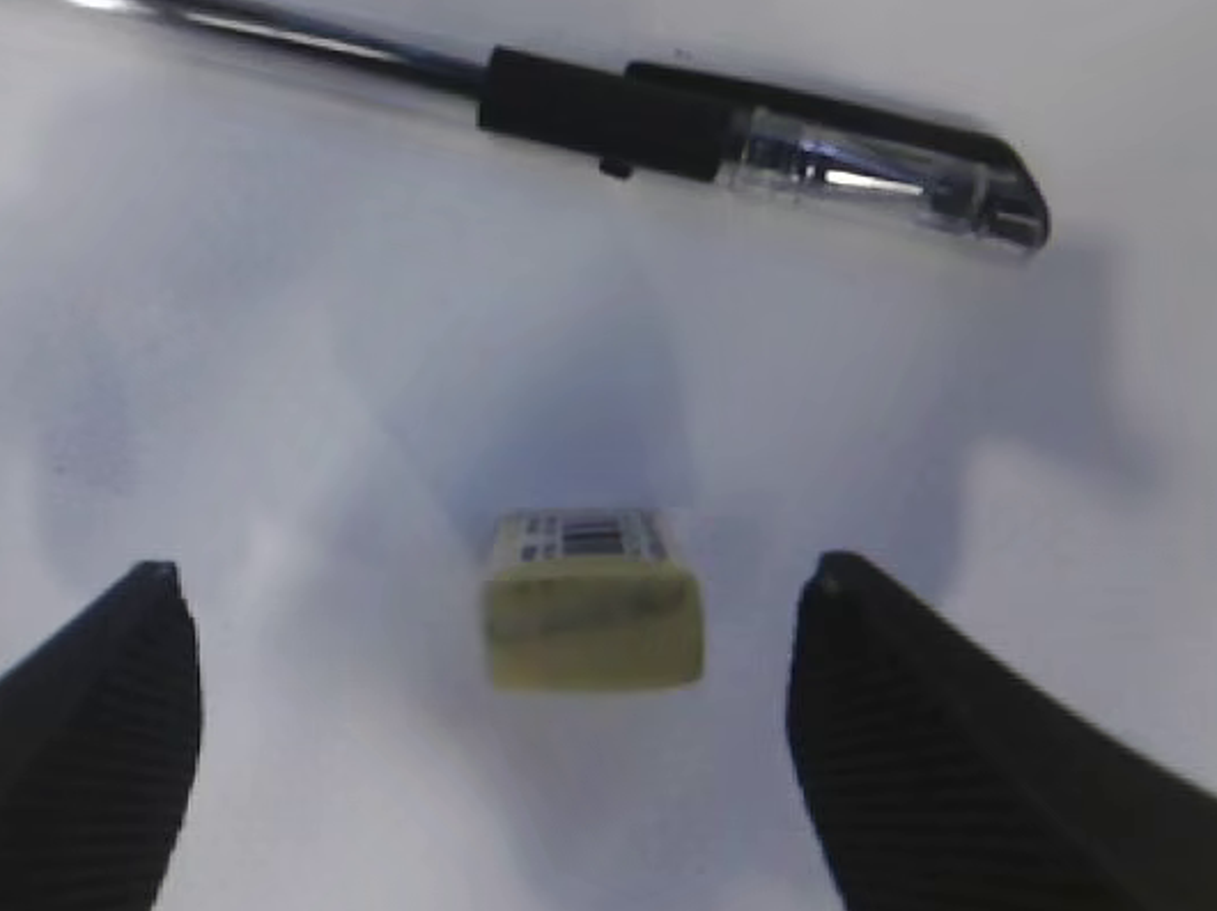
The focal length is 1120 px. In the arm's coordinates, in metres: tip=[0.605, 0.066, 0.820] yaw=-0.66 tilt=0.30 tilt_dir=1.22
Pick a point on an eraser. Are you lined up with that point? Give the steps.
Eraser: pixel (598, 600)
Going straight down, the gripper lands at: (487, 591)
Gap right in the picture: about 0.012 m
Gap up in the picture: about 0.001 m
Picture right, in the arm's axes = (cos(yaw), sin(yaw)) = (cos(-0.66), sin(-0.66)) = (0.790, -0.613)
Picture up, in the arm's axes = (-sin(yaw), cos(yaw)) = (0.613, 0.790)
Move = gap right * picture right + gap up * picture up = 0.012 * (0.790, -0.613) + 0.001 * (0.613, 0.790) = (0.010, -0.007) m
Goal = tip + move = (0.605, 0.066) + (0.010, -0.007) = (0.615, 0.059) m
Distance to move = sqrt(0.010^2 + (-0.007)^2) = 0.012 m
Lined up (within 0.02 m)? 0.012 < 0.02, so yes
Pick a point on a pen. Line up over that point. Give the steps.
Pen: pixel (451, 69)
Going straight down, the gripper lands at: (487, 591)
Gap right in the picture: about -0.007 m
Gap up in the picture: about 0.058 m
Picture right, in the arm's axes = (cos(yaw), sin(yaw)) = (cos(-0.66), sin(-0.66)) = (0.790, -0.613)
Picture up, in the arm's axes = (-sin(yaw), cos(yaw)) = (0.613, 0.790)
Move = gap right * picture right + gap up * picture up = -0.007 * (0.790, -0.613) + 0.058 * (0.613, 0.790) = (0.030, 0.050) m
Goal = tip + move = (0.605, 0.066) + (0.030, 0.050) = (0.635, 0.116) m
Distance to move = sqrt(0.030^2 + 0.050^2) = 0.058 m
Lined up to begin with (within 0.02 m)? 0.058 >= 0.02, so no
